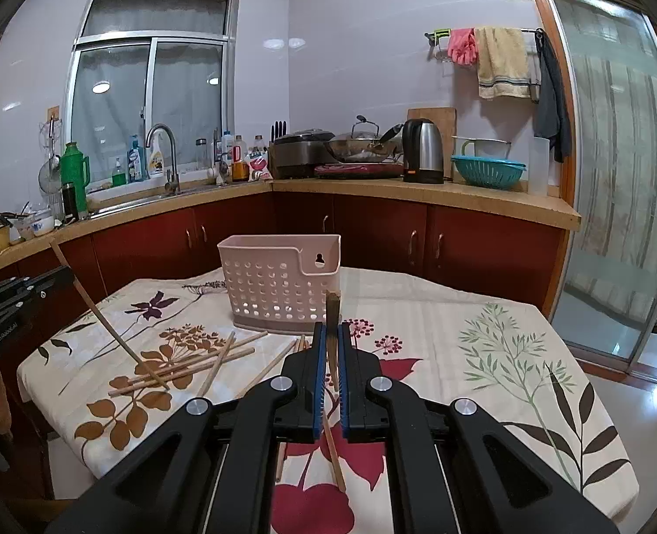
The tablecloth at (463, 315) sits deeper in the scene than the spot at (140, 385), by 0.152 m.
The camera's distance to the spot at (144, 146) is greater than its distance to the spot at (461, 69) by 0.284 m.
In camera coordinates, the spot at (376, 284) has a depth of 0.606 m.
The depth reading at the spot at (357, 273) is 0.683 m.
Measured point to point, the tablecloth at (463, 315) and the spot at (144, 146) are 1.672 m apart.
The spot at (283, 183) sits 1.075 m from the camera.
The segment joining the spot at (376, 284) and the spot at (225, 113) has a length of 1.596 m.
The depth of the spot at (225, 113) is 1.492 m.
